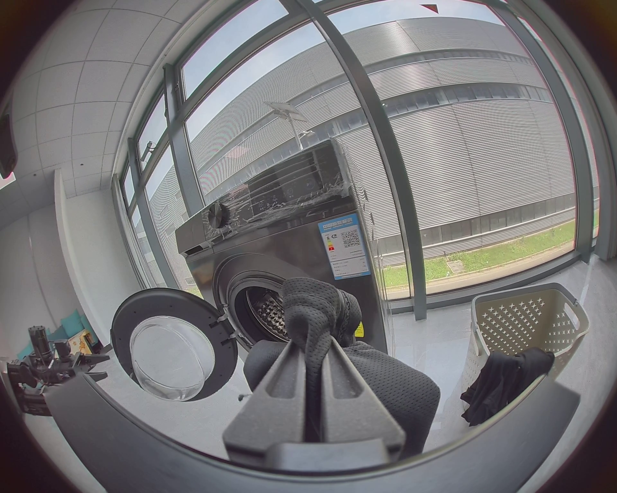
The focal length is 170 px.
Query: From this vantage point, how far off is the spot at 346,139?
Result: 29.7 inches
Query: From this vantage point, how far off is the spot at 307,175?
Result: 10.2 inches
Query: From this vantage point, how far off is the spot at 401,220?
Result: 28.0 inches
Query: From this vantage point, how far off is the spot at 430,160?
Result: 25.9 inches
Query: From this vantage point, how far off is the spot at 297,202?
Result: 10.8 inches
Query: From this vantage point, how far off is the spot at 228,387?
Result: 27.5 inches
